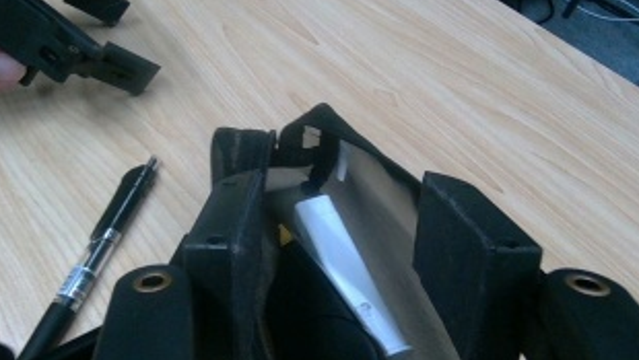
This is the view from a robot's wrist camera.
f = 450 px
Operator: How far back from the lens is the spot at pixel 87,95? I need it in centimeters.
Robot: About 28.8 cm
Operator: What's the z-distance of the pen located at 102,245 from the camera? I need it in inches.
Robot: About 8.5 in
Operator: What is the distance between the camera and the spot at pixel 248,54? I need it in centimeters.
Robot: About 33.6 cm
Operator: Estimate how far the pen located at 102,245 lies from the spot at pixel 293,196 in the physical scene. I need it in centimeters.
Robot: About 10.0 cm
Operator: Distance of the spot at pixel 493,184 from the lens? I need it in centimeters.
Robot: About 29.0 cm
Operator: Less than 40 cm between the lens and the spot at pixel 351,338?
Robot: Yes
